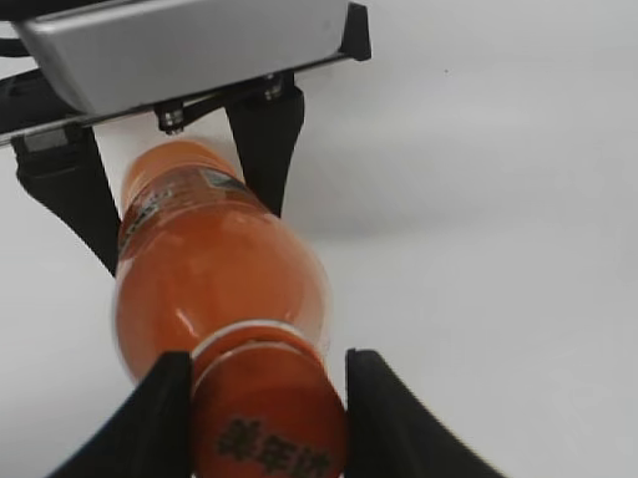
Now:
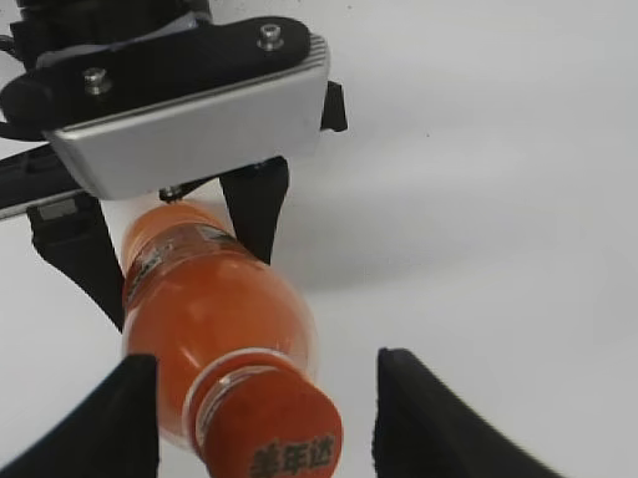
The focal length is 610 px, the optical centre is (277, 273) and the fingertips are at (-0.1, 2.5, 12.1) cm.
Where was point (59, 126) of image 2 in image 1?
[31, 16]
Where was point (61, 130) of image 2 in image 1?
[33, 20]
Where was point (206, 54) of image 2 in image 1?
out of view
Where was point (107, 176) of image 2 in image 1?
[90, 82]
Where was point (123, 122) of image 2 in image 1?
[109, 13]
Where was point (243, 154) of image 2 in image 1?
[250, 66]
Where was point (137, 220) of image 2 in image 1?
[137, 160]
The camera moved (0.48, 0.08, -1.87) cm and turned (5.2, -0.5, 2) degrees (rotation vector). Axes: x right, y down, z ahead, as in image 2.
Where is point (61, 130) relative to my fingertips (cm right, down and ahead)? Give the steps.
Match in image 1: (33, 20)
Lens distortion: too large to triangulate
Depth by eye ≈ 13.4 cm
Right of the camera = (x - centre x) * depth / focal length = (61 - 277) * 13.4 / 610 = -4.7 cm
Down from the camera = (y - centre y) * depth / focal length = (130 - 273) * 13.4 / 610 = -3.1 cm
From the fingertips = (right, down, depth) - fingertips = (-4.7, -3.1, 13.4) - (-0.1, 2.5, 12.1) = (-4.6, -5.6, 1.3) cm
Between the fingers? no
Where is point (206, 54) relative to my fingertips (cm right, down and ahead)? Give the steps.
Match in image 1: out of view, so can't triangulate
Depth by eye ≈ 14.5 cm
Right of the camera = (x - centre x) * depth / focal length = (206 - 277) * 14.5 / 610 = -1.7 cm
Down from the camera = (y - centre y) * depth / focal length = (54 - 273) * 14.5 / 610 = -5.2 cm
From the fingertips = (right, down, depth) - fingertips = (-1.7, -5.2, 14.5) - (-0.1, 2.5, 12.1) = (-1.6, -7.7, 2.4) cm
Between the fingers? no
